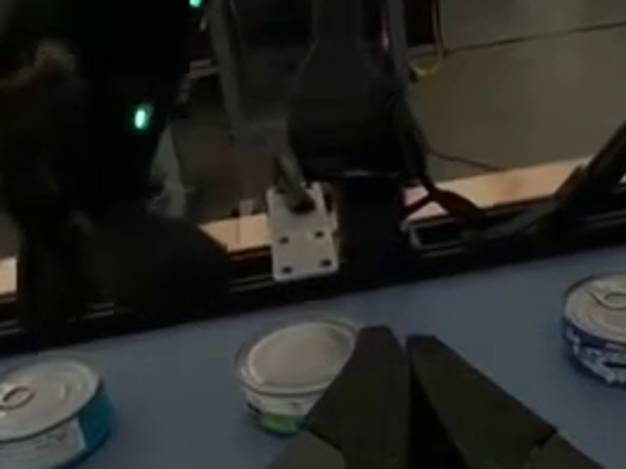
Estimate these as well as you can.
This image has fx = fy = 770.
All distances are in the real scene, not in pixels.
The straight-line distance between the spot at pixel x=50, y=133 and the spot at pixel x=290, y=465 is 10.7 inches.
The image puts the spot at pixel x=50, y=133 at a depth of 12.3 inches.
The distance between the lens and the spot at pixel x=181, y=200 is 118.1 inches.
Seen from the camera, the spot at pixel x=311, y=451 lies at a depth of 2.8 inches.
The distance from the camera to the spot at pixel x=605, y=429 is 16.1 inches.
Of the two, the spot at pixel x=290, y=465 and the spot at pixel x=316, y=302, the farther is the spot at pixel x=316, y=302.
